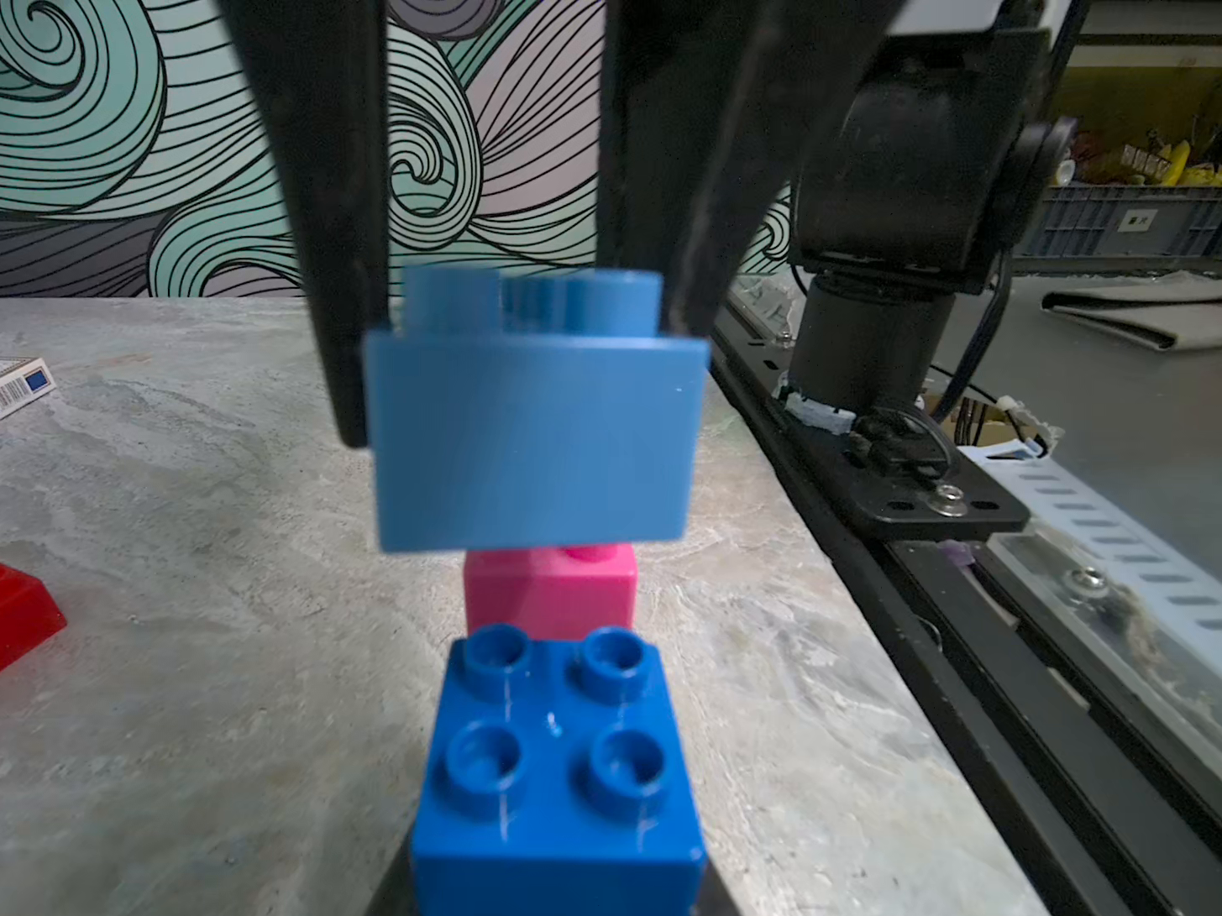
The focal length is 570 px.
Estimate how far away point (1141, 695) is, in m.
0.16
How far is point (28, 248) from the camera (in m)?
0.54
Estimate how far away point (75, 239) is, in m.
0.53
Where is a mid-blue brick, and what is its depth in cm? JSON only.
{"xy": [557, 848], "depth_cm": 6.1}
